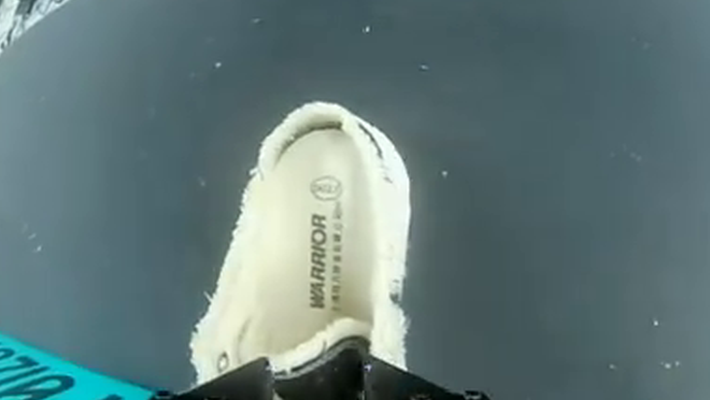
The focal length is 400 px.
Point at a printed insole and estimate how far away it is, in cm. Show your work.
Pixel: (311, 268)
Edge pixels: (255, 240), (374, 247)
Span in the image = sqrt((374 - 255)^2 + (247 - 240)^2) = 119 px
Physical span: about 5.5 cm
Distance from the camera = focal length * physical span / span in the image = 400 * 5.5 / 119 = 18.5 cm
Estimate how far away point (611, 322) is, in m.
0.17
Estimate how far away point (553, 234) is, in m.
0.19
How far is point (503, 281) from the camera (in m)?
0.20
